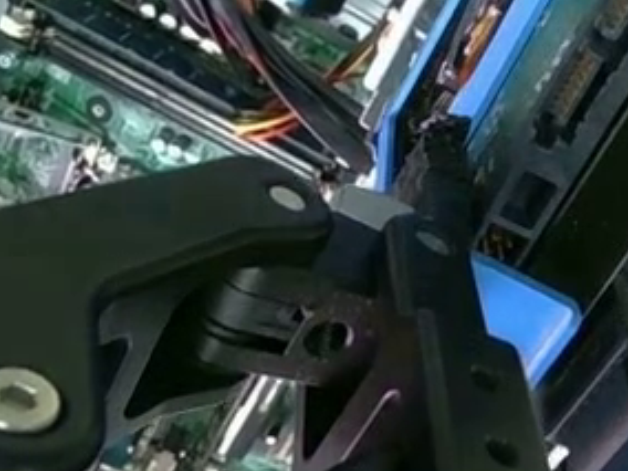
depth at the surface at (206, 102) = 396 millimetres.
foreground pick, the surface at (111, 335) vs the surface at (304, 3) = The surface at (111, 335).
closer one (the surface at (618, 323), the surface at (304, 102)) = The surface at (618, 323).
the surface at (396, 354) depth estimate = 94 millimetres.
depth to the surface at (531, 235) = 131 millimetres.
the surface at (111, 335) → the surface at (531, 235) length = 67 millimetres.
